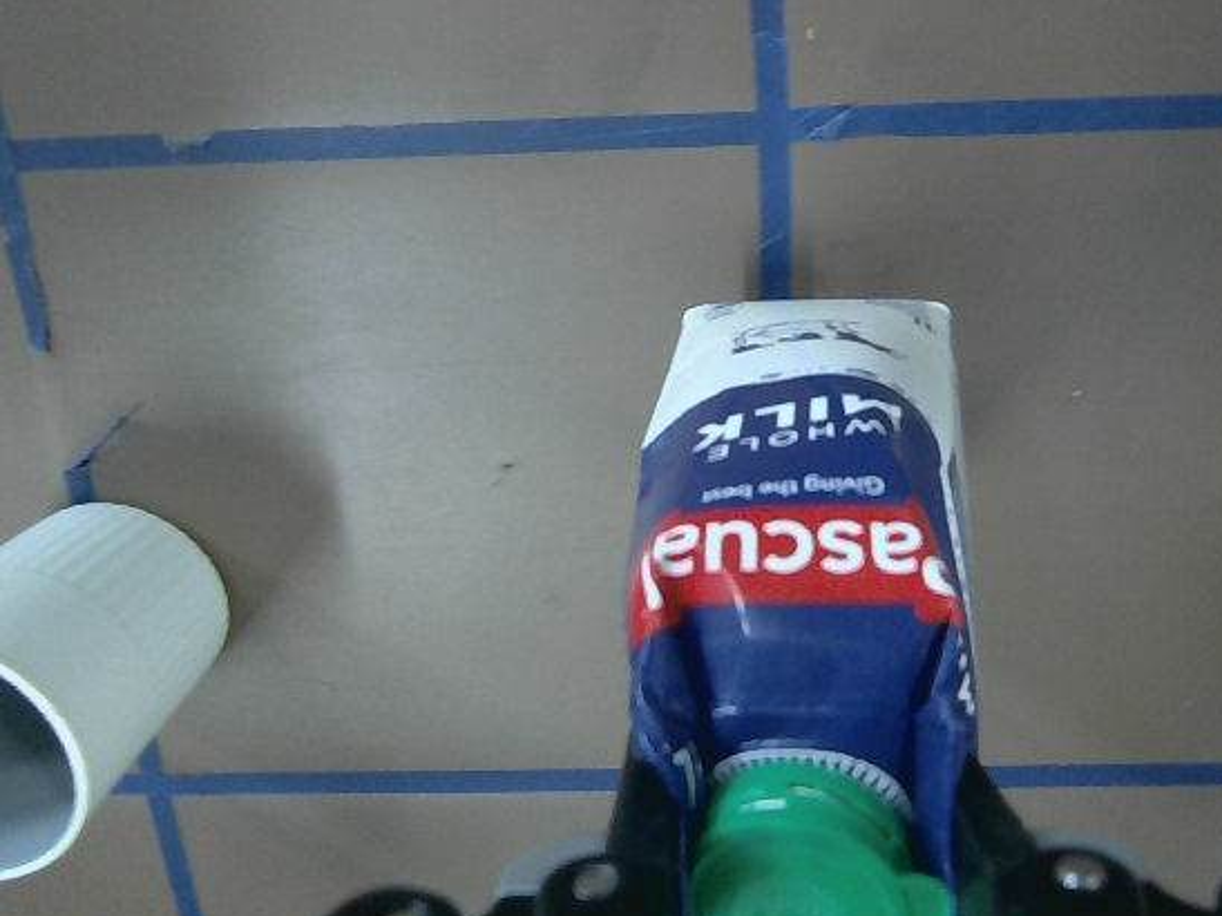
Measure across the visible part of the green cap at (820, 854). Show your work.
True span ~ 2.7 cm
Edges: (695, 854), (908, 854)
Apparent span = 908 - 695 = 213 px
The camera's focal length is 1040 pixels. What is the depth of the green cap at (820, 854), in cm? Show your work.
Depth = focal length * true span / apparent span = 1040 * 2.7 / 213 = 13.2 cm
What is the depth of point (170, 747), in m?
0.398
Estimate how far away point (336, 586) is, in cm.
37.2
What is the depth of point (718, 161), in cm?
32.0
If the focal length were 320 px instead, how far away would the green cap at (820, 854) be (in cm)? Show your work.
Depth = focal length * true span / apparent span = 320 * 2.7 / 213 = 4.1 cm
